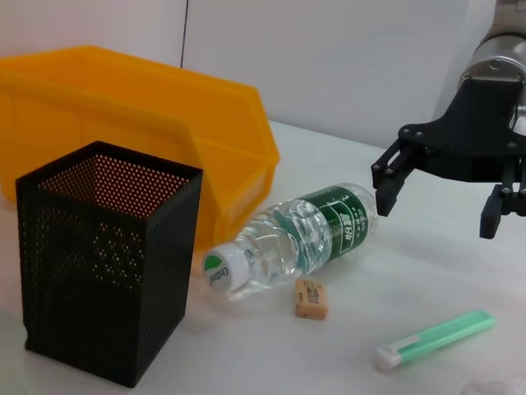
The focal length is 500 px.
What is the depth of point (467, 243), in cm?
51.3
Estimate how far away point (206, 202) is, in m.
0.351
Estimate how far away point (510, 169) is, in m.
0.342
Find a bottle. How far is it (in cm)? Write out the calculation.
Location: (295, 238)
Opposite edges: (276, 204), (302, 275)
Size in pixels = √((302 − 276)² + (275 − 204)²) = 76 px
Physical size ≈ 5.9 cm
Depth = focal length × physical size ÷ size in pixels = 500 × 5.9 ÷ 76 = 38.8 cm
